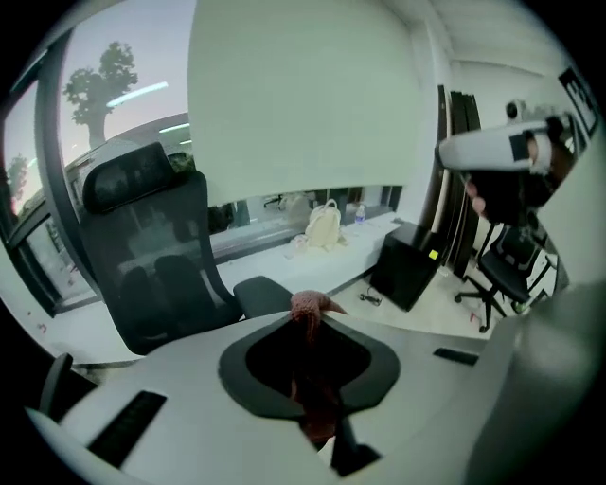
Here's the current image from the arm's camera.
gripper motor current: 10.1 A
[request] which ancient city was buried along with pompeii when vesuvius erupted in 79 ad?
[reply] herculaneum was also buried by that eruption.
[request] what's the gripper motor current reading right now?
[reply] 10.1 A
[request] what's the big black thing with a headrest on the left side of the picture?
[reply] it's an office chair with a mesh back.
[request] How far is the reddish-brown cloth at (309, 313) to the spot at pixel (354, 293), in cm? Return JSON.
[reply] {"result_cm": 111.0}
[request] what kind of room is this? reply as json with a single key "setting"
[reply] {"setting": "office"}
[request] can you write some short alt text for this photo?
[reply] a fisheye view over a pale desk, with a black gripper in front and a large window behind.
